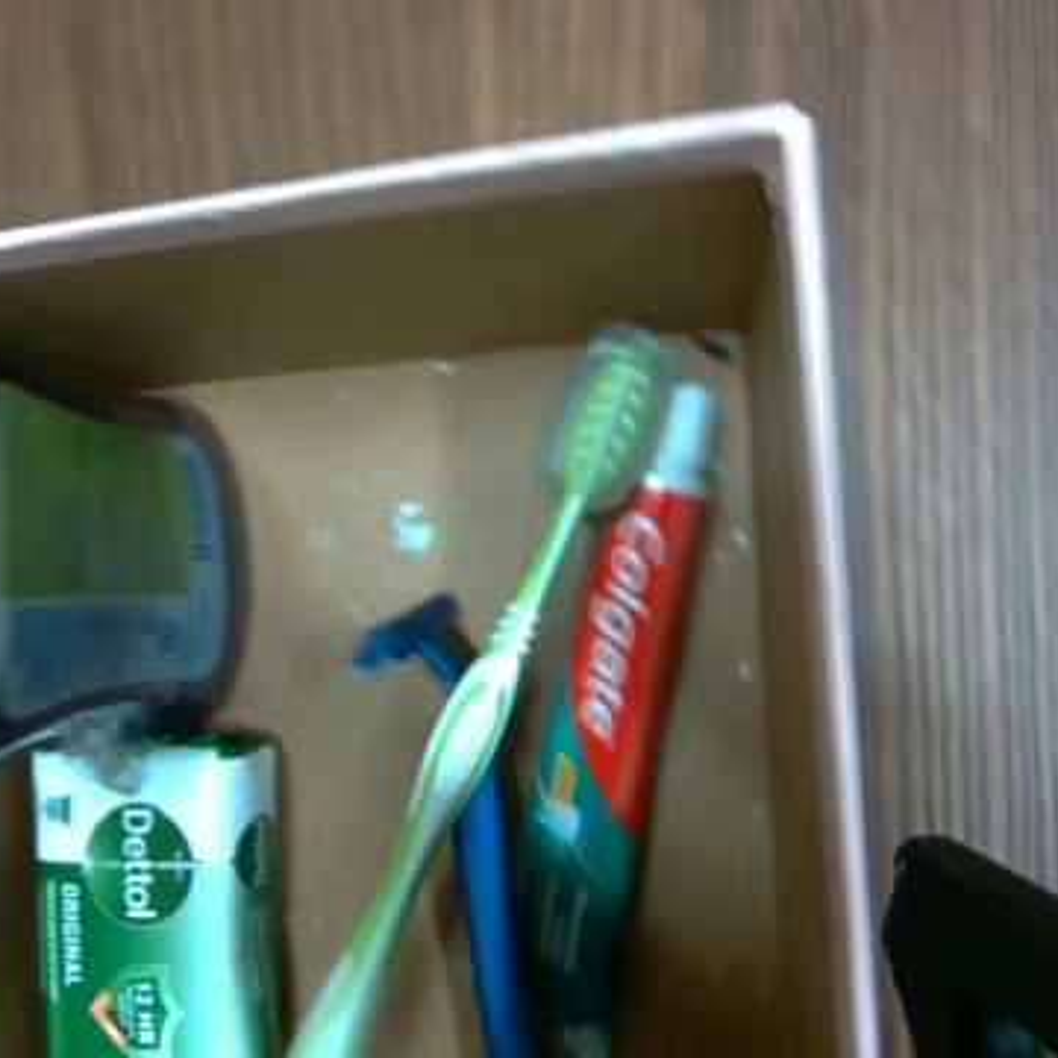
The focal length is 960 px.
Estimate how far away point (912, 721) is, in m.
0.205
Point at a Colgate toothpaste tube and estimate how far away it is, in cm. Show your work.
Location: (583, 833)
Endpoints: (558, 707), (659, 725)
Span in the image = √((659 − 558)² + (725 − 707)²) = 103 px
True span ≈ 2.2 cm
Depth = focal length × true span ÷ span in the image = 960 × 2.2 ÷ 103 = 20.5 cm
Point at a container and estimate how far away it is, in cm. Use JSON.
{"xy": [360, 307], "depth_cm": 18.9}
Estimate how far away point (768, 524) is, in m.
0.198
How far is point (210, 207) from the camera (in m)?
0.142
